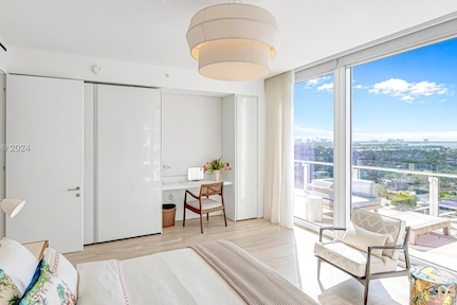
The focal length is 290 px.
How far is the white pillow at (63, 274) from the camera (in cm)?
168.1
